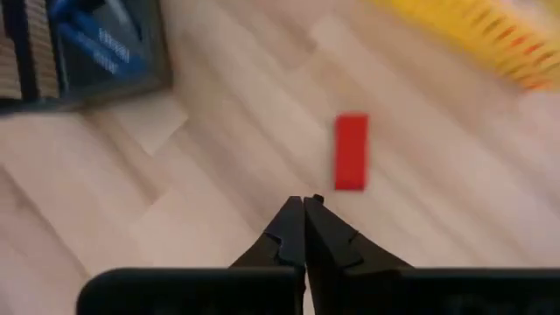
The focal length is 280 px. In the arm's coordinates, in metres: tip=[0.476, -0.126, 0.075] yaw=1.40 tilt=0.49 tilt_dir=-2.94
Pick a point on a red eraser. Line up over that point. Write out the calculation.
Red eraser: at (352, 150)
Going straight down, the gripper lands at: (315, 198)
Gap right in the image ≈ 0.023 m
Gap up in the image ≈ 0.030 m
Image right, in the arm's axes = (cos(yaw), sin(yaw)) = (cos(1.40), sin(1.40)) = (0.170, 0.985)
Image up, in the arm's axes = (-sin(yaw), cos(yaw)) = (-0.985, 0.170)
Move = gap right · image right + gap up · image up = 0.023 · (0.170, 0.985) + 0.030 · (-0.985, 0.170) = (-0.026, 0.028) m
Goal = tip + move = (0.476, -0.126) + (-0.026, 0.028) = (0.450, -0.098) m
Length of the move = √((-0.026)² + 0.028²) = 0.038 m
Lined up already (within 0.02 m)? 0.038 ≥ 0.02, so no
